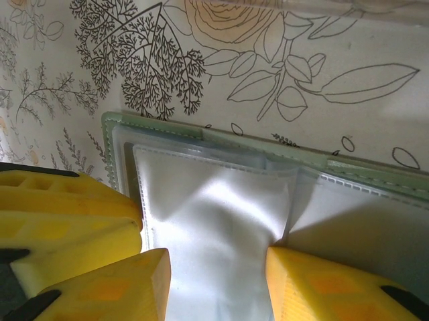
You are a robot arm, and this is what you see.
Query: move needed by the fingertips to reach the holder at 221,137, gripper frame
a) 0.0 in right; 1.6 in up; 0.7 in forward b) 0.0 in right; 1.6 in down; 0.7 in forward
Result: a
